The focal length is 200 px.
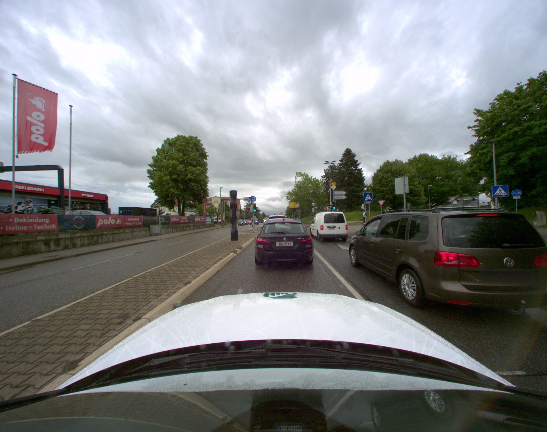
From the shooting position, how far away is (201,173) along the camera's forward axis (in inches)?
1480

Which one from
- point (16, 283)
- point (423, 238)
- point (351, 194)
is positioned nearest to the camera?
point (423, 238)

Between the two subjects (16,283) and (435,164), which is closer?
(16,283)

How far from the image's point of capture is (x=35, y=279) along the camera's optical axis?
5700 millimetres

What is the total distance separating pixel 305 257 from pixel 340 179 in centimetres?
5758

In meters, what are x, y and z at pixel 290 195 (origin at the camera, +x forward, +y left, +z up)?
(56.85, -3.77, 5.45)

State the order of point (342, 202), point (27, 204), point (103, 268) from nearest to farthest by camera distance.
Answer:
point (103, 268) < point (27, 204) < point (342, 202)

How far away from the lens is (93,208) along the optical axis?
32.9 meters

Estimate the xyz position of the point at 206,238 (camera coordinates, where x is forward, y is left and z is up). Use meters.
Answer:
(16.07, 5.56, -1.84)

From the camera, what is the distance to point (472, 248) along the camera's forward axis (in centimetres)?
284

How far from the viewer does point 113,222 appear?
52.1 feet

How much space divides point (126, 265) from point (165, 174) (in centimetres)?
3197

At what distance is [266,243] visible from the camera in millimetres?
5762

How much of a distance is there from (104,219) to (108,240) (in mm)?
1545

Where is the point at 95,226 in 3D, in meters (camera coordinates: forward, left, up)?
(14.25, 12.70, -0.78)

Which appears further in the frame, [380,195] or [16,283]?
[380,195]

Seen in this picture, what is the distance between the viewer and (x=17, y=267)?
795cm

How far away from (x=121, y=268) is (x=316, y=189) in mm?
53400

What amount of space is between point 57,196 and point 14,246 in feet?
80.4

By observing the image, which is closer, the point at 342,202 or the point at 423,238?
the point at 423,238

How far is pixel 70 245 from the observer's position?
12.3 m

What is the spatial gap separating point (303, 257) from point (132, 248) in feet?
37.3

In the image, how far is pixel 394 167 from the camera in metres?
51.8
